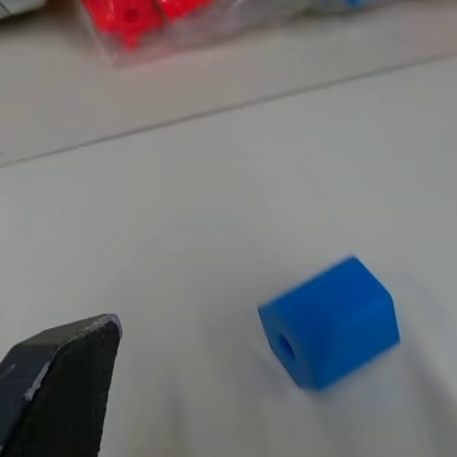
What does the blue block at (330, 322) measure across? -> 36 mm
